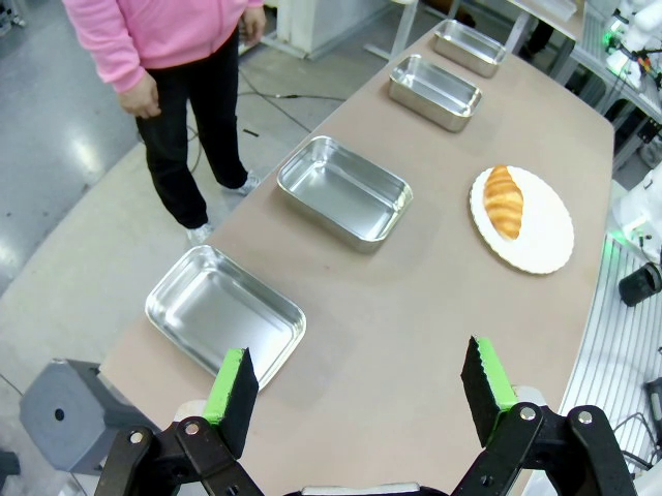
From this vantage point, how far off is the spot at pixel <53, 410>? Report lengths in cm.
approx. 74.2 centimeters
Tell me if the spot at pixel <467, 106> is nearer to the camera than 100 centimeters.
yes
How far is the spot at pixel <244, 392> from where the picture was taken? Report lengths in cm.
approx. 12.4 centimeters
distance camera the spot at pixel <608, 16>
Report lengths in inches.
approx. 52.3 inches
